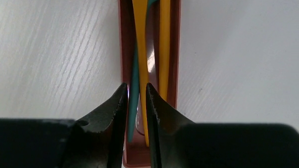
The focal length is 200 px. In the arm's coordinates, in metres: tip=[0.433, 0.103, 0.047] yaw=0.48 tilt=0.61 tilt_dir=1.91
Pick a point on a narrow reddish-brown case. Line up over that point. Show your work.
Narrow reddish-brown case: pixel (136, 161)
Spot straight below the gripper: (134, 78)
Offset right in the picture ≈ 0.002 m
Offset up in the picture ≈ -0.082 m
Picture right, in the arm's axes = (cos(yaw), sin(yaw)) = (cos(0.48), sin(0.48)) = (0.887, 0.462)
Picture up, in the arm's axes = (-sin(yaw), cos(yaw)) = (-0.462, 0.887)
Move = offset right × picture right + offset up × picture up = 0.002 × (0.887, 0.462) + (-0.082) × (-0.462, 0.887) = (0.040, -0.072) m
New position = tip + move = (0.433, 0.103) + (0.040, -0.072) = (0.473, 0.031) m
Distance to move = √(0.040² + (-0.072)²) = 0.082 m
Already lined up (within 0.02 m)? 0.082 ≥ 0.02, so no
